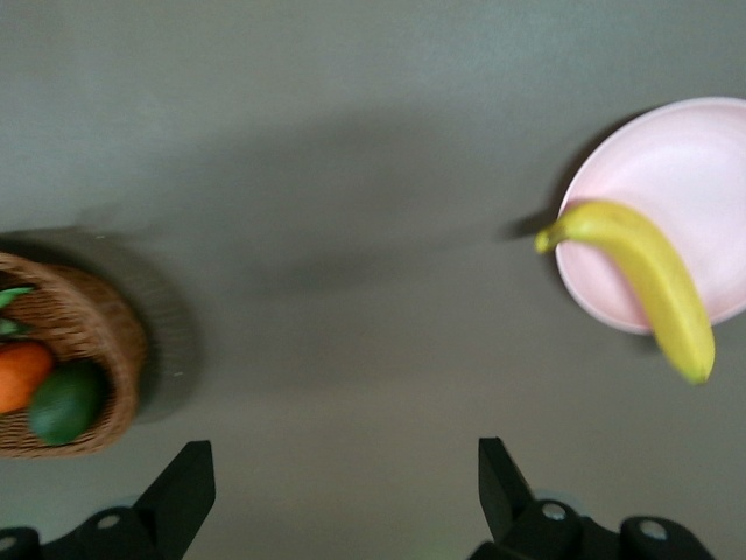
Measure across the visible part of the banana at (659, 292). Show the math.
Actual size ~ 17.2 cm
Endpoints: (565, 212), (714, 339)
Size in the image = sqrt((714 - 565)**2 + (339 - 212)**2) = 196 px
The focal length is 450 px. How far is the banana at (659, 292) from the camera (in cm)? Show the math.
Distance from the camera = focal length * actual size / size in the image = 450 * 17.2 / 196 = 39.5 cm
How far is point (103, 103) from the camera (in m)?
0.41
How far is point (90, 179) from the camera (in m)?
0.44
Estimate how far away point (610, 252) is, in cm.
39.3
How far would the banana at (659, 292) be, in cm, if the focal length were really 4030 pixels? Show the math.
Distance from the camera = focal length * actual size / size in the image = 4030 * 17.2 / 196 = 353.7 cm
